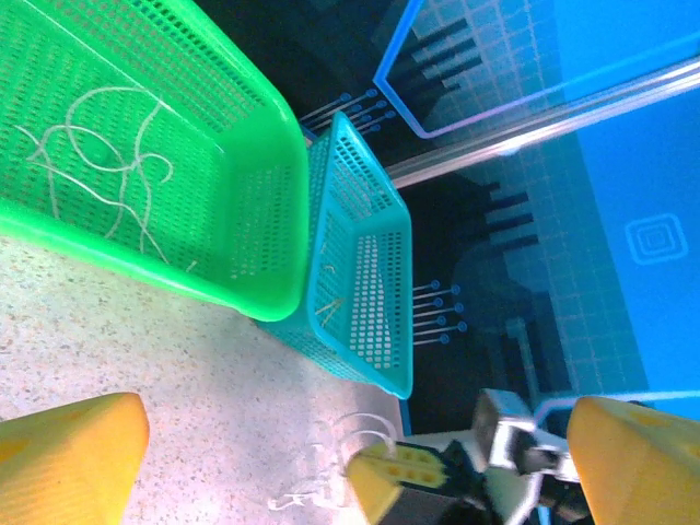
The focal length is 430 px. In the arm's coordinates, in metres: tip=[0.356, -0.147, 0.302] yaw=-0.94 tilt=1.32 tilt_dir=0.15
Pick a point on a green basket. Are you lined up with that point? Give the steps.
Green basket: at (154, 161)
Spot straight below the gripper: left of the image
Error right in the image ≈ 0.079 m
Error up in the image ≈ 0.285 m
Image right, in the arm's axes = (cos(yaw), sin(yaw)) = (cos(-0.94), sin(-0.94)) = (0.590, -0.808)
Image up, in the arm's axes = (-sin(yaw), cos(yaw)) = (0.808, 0.590)
Move = error right · image right + error up · image up = 0.079 · (0.590, -0.808) + 0.285 · (0.808, 0.590) = (0.277, 0.104) m
Target = tip + move = (0.356, -0.147) + (0.277, 0.104) = (0.633, -0.043) m
Distance to move = √(0.277² + 0.104²) = 0.296 m
Lined up (within 0.02 m)? 0.296 ≥ 0.02, so no
